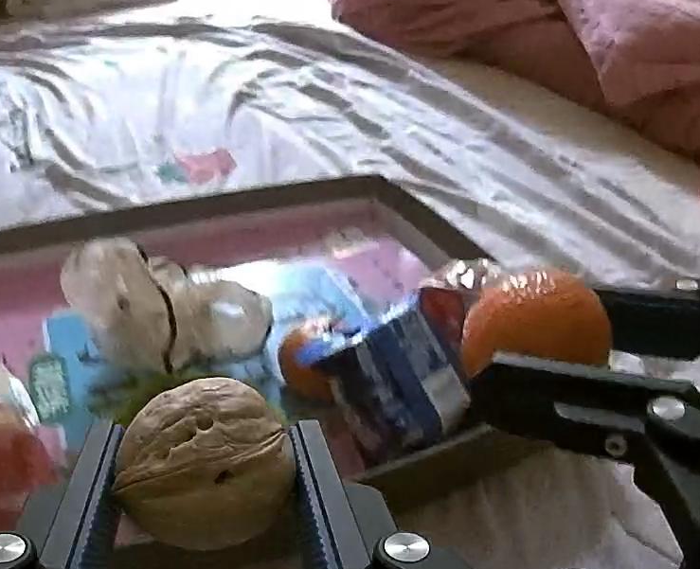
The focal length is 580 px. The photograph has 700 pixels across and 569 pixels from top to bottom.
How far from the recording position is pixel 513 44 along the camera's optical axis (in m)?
0.833

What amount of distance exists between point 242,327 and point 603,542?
0.606 ft

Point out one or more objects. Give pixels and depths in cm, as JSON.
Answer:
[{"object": "walnut", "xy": [205, 463], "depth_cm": 9.5}]

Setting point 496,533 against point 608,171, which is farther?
point 608,171

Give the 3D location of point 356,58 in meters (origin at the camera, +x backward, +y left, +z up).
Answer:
(-0.730, -0.018, 0.294)

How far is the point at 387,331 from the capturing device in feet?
0.770

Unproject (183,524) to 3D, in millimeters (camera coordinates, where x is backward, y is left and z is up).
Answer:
(-93, 28, -42)

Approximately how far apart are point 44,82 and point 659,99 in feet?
2.528

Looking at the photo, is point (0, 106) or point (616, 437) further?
point (0, 106)

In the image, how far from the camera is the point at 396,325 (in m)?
0.239

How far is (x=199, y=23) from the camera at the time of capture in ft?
2.609

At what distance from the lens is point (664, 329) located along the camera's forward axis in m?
0.149

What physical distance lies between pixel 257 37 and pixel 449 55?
1.001ft

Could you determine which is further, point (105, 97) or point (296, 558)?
point (105, 97)

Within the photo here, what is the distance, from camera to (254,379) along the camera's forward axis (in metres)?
0.268

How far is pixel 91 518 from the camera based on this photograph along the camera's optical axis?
0.262ft

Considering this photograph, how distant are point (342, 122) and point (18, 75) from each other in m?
0.400

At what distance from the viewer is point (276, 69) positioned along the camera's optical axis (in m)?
0.663
